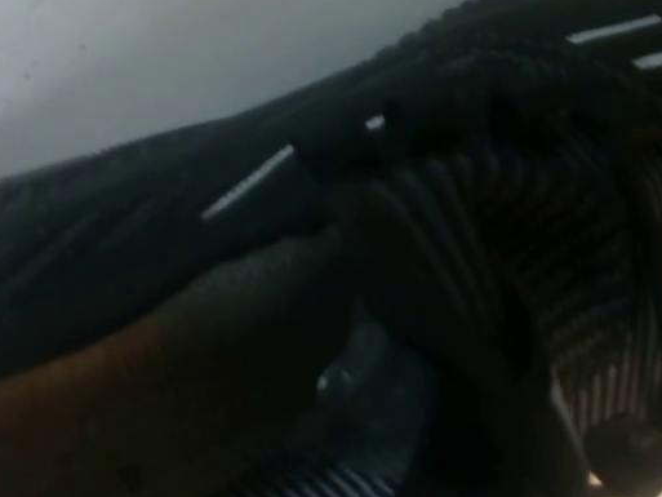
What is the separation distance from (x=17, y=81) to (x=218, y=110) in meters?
0.045

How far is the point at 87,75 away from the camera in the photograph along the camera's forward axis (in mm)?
178

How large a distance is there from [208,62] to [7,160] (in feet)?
0.167

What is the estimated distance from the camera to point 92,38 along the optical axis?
178 millimetres

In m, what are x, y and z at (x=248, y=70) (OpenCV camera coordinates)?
(-0.019, -0.042, 0.183)

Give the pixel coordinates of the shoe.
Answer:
(474, 192)

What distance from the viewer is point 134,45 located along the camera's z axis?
0.179 m

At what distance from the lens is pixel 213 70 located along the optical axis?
0.182m

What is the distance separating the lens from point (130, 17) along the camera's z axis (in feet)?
0.584

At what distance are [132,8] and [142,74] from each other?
0.58 inches

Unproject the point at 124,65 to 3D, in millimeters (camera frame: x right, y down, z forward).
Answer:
(-47, -42, 179)

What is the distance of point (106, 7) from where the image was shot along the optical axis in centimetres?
17.7

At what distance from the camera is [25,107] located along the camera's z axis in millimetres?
178

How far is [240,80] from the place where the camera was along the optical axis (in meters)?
0.183

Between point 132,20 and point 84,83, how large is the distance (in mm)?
18
